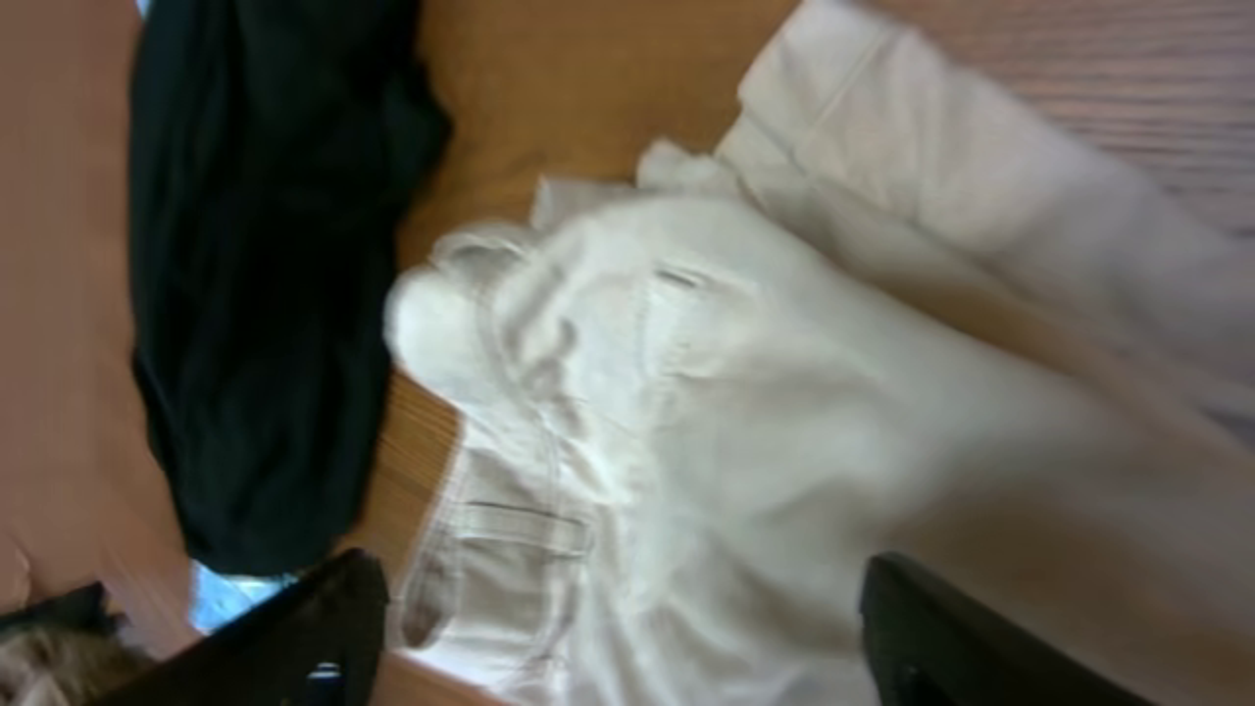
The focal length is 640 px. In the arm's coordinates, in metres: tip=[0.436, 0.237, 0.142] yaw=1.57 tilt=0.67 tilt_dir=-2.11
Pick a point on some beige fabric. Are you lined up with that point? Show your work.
Beige fabric: pixel (742, 424)
Spot straight below the gripper: (796, 465)
Gap right in the image ≈ -0.016 m
Gap up in the image ≈ 0.009 m
Image right, in the arm's axes = (cos(yaw), sin(yaw)) = (cos(1.57), sin(1.57)) = (0.001, 1.000)
Image up, in the arm's axes = (-sin(yaw), cos(yaw)) = (-1.000, 0.001)
Move = gap right × image right + gap up × image up = -0.016 × (0.001, 1.000) + 0.009 × (-1.000, 0.001) = (-0.009, -0.016) m
New position = tip + move = (0.436, 0.237) + (-0.009, -0.016) = (0.427, 0.221) m
Distance to move = √((-0.009)² + (-0.016)²) = 0.018 m
Lined up (within 0.02 m)? 0.018 < 0.02, so yes
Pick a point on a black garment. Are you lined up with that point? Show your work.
Black garment: pixel (289, 126)
Spot straight below the gripper: (796, 465)
Gap right in the image ≈ -0.295 m
Gap up in the image ≈ 0.129 m
Image right, in the arm's axes = (cos(yaw), sin(yaw)) = (cos(1.57), sin(1.57)) = (0.001, 1.000)
Image up, in the arm's axes = (-sin(yaw), cos(yaw)) = (-1.000, 0.001)
Move = gap right × image right + gap up × image up = -0.295 × (0.001, 1.000) + 0.129 × (-1.000, 0.001) = (-0.129, -0.295) m
New position = tip + move = (0.436, 0.237) + (-0.129, -0.295) = (0.307, -0.058) m
Distance to move = √((-0.129)² + (-0.295)²) = 0.322 m
Lined up (within 0.02 m)? 0.322 ≥ 0.02, so no
